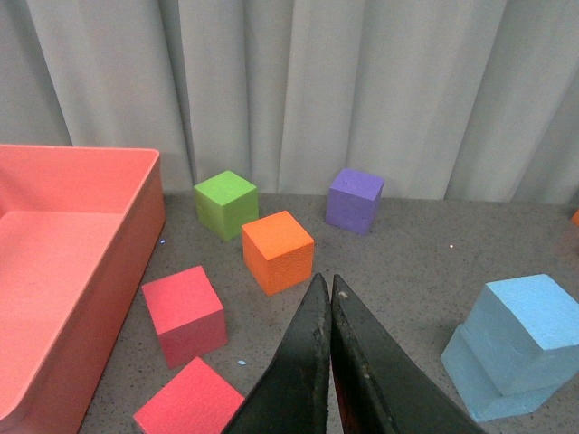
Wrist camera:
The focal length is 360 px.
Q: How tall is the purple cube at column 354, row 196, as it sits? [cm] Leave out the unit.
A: 6.4
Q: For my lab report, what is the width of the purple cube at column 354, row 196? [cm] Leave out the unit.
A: 6.7
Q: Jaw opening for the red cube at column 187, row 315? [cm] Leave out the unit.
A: 5.8
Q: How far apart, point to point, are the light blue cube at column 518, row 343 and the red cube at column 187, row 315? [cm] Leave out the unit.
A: 25.5
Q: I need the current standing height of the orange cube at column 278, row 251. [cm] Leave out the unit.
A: 6.1
